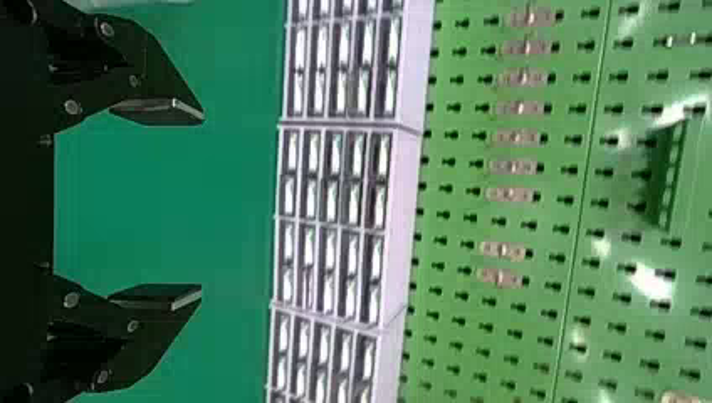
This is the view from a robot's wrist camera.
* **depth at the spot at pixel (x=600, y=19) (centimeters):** 56.5
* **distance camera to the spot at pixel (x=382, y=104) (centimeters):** 56.9
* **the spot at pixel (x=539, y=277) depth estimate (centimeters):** 62.8
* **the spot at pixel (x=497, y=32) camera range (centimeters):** 62.8
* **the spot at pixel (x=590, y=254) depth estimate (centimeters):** 59.5
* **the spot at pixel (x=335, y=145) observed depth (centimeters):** 59.5
